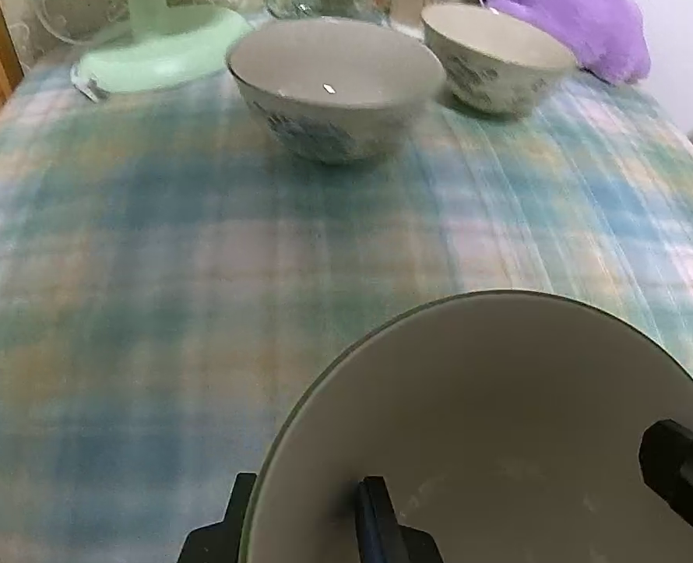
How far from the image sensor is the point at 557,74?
301 mm

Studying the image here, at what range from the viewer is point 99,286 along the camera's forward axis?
23.2cm

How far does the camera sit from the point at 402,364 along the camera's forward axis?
11.2 cm

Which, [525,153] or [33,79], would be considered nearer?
[525,153]

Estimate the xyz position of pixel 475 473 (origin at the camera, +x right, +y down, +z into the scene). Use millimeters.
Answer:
(38, 53, 125)

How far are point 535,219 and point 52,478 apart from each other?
309 millimetres

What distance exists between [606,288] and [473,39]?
0.239m

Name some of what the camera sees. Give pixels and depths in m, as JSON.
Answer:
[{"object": "large grey-green plate", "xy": [497, 459], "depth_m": 0.126}, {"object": "plaid table", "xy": [178, 257], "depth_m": 0.248}, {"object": "purple plush", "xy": [575, 15], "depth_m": 0.420}]

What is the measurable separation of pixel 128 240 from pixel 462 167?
0.721ft

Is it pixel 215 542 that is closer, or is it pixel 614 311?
pixel 215 542

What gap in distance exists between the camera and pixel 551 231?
0.291 metres

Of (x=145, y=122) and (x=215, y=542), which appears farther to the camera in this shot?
(x=145, y=122)

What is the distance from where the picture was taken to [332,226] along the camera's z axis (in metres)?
0.270

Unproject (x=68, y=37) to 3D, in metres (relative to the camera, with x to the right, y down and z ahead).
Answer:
(-0.314, -0.308, 0.447)

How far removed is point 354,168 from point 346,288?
0.098m

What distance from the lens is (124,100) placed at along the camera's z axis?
34.7 cm

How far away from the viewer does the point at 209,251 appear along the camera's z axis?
0.825 ft

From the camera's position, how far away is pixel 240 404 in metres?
0.200
